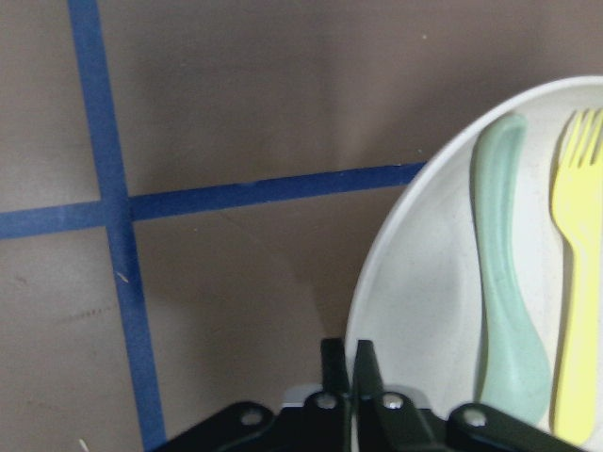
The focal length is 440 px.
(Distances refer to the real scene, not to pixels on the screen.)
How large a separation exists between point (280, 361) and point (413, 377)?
6.5 cm

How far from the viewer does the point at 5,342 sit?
0.581ft

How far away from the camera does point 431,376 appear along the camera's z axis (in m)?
0.191

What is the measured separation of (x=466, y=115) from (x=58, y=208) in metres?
0.194

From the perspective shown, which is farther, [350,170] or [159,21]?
[350,170]

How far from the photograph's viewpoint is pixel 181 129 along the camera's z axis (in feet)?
0.605

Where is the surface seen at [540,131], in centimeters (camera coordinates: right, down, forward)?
(9.6, -3.9, 18.2)

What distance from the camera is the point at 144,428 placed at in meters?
0.200

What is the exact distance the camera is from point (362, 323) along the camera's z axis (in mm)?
170

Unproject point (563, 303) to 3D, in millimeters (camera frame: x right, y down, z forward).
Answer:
(123, 38, 212)

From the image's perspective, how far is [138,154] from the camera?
0.594 feet

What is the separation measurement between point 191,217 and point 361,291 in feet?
0.262

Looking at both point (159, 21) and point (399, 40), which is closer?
point (159, 21)

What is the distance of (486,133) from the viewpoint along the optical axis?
175 mm

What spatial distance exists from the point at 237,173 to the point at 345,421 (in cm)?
12.2

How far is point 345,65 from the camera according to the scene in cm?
20.1

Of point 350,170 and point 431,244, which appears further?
point 350,170

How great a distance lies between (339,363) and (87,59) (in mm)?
147

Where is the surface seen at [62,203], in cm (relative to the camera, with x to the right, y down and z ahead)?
(-9.9, -0.9, 17.6)

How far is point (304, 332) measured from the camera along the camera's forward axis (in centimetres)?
21.6

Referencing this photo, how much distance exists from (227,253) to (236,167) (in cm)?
3.9
